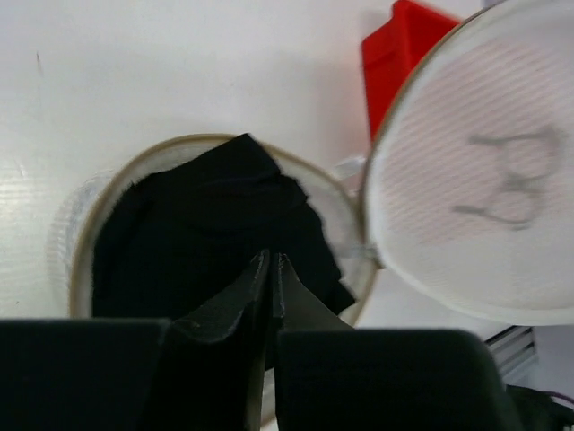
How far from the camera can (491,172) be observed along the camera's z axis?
179 millimetres

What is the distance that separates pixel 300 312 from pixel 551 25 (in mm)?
163

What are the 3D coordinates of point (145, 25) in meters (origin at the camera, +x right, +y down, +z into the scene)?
(-0.127, -0.174, 0.315)

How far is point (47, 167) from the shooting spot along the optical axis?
267 mm

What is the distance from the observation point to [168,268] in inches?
7.55

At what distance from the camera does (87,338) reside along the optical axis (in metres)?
0.033

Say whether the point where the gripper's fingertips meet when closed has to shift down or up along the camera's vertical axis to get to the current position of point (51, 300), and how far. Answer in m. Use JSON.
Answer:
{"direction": "down", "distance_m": 0.045}

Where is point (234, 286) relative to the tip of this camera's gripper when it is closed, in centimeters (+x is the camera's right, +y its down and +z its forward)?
(-0.9, 0.3, -4.6)

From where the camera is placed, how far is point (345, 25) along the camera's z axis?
0.459 meters

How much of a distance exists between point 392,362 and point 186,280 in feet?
0.574

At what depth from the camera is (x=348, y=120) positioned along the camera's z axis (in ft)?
1.478

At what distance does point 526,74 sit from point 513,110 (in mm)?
16

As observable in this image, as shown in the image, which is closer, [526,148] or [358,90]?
[526,148]

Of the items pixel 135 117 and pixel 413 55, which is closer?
pixel 135 117

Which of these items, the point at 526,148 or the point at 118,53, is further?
the point at 118,53

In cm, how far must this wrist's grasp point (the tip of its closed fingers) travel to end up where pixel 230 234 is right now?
5.0

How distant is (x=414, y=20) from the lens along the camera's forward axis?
43.6 cm

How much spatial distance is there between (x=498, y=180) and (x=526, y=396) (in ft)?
1.344

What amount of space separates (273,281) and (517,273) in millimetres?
158

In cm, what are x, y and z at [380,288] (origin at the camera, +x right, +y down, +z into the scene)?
(12.6, 9.4, 46.5)

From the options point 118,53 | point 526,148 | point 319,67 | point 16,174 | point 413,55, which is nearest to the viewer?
point 526,148

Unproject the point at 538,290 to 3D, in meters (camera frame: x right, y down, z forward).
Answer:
(0.141, 0.041, 0.194)

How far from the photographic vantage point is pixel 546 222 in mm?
181

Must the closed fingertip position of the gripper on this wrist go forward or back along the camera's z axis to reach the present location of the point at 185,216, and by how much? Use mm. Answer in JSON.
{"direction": "forward", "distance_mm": 40}

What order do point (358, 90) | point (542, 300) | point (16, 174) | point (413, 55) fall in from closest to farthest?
point (542, 300), point (16, 174), point (358, 90), point (413, 55)

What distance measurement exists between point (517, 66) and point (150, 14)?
303mm

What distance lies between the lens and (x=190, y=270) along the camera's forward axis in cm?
19.3
